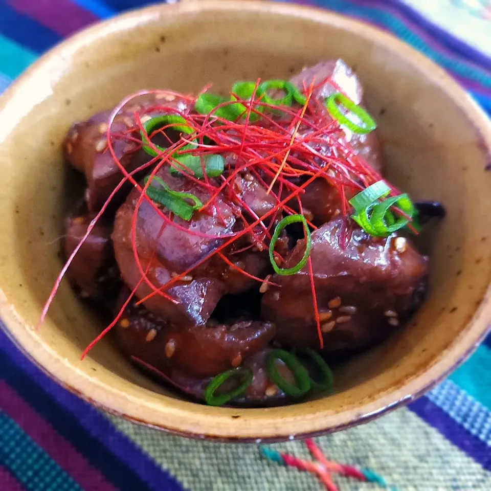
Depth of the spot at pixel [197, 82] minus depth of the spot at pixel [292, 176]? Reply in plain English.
The spot at pixel [197, 82] is more remote from the camera than the spot at pixel [292, 176] by 27 mm.

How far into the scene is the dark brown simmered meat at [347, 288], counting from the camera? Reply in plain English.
From the viewpoint of this photo, the dark brown simmered meat at [347, 288] is 148 mm away.

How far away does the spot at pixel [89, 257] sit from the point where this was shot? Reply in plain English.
From the lens, the spot at pixel [89, 257] is about 154 mm away.

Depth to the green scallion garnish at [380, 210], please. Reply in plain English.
The distance from the camera to the green scallion garnish at [380, 210] comes out to 147 mm.

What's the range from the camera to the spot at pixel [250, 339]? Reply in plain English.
Seen from the camera, the spot at pixel [250, 339] lies at a depth of 148 mm.

